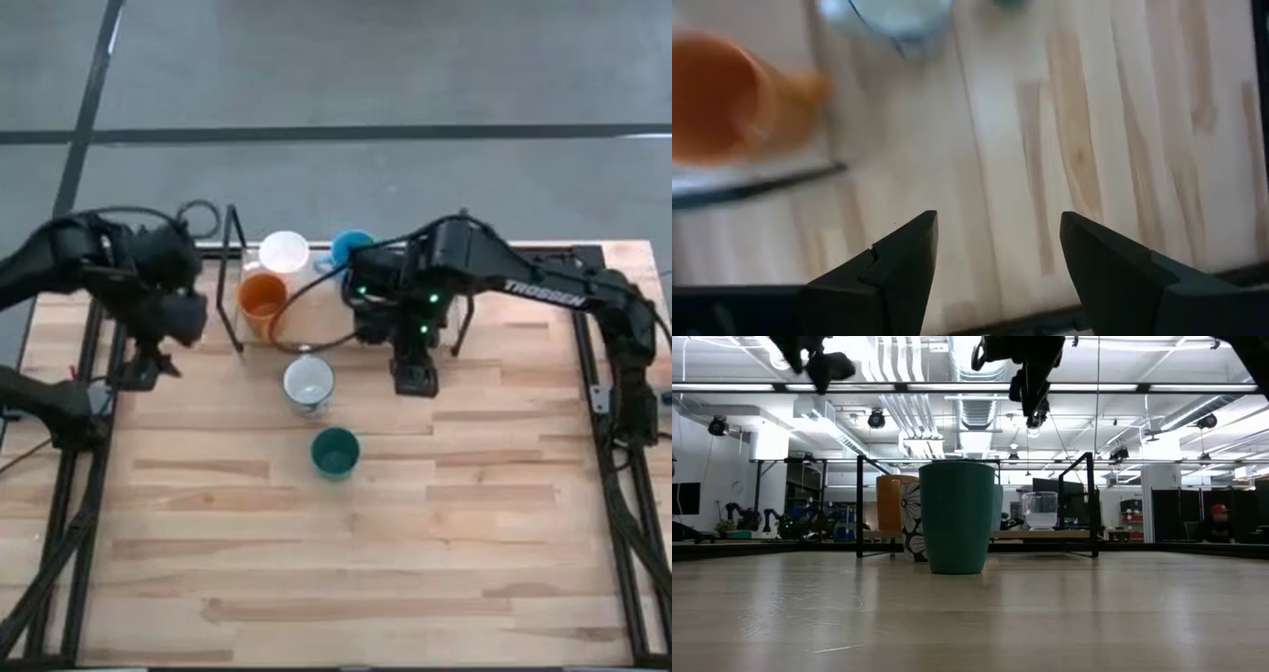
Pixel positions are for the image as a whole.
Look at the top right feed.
Input: From fingertips to the orange cup at (714,98), what's the distance? Use centimeters.
Output: Distance from the fingertips to the orange cup at (714,98): 26.9 centimetres.
